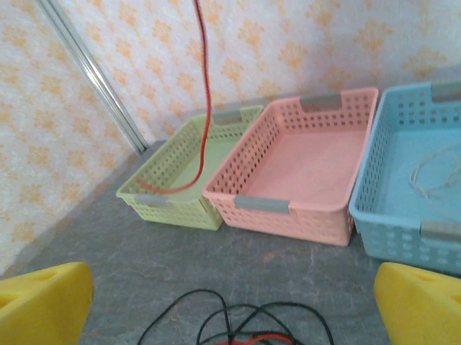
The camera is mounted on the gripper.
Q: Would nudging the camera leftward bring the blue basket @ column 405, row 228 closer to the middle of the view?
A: no
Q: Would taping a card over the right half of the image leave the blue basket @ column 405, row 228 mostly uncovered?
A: no
